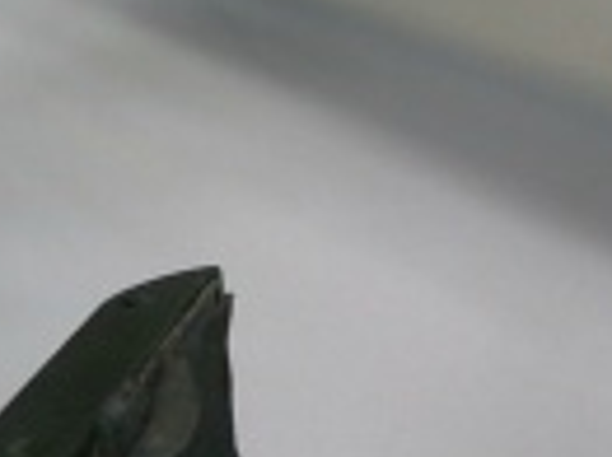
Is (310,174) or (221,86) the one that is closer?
(310,174)

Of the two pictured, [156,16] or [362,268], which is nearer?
[362,268]

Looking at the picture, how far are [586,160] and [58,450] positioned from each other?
269mm

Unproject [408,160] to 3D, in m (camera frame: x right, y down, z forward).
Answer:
(0.036, -0.023, 0.345)

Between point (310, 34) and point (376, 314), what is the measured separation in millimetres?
152

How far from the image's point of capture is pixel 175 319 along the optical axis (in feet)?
0.31

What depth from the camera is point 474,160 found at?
334 millimetres

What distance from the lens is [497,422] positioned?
0.26m

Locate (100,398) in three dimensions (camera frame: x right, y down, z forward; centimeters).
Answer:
(-1.5, 1.3, 8.0)

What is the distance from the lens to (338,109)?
1.235 feet

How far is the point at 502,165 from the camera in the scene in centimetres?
32.7

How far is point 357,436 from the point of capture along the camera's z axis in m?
0.28

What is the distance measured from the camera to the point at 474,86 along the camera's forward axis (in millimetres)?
360

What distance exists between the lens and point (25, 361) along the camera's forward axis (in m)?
0.34

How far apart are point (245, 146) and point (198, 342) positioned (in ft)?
0.95

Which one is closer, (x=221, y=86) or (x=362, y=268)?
(x=362, y=268)

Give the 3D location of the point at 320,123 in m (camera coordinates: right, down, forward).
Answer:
(0.007, -0.038, 0.374)

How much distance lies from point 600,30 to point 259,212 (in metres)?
0.13

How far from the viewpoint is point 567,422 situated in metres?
0.26

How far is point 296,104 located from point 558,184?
11.4 cm

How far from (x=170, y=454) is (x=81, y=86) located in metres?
0.38
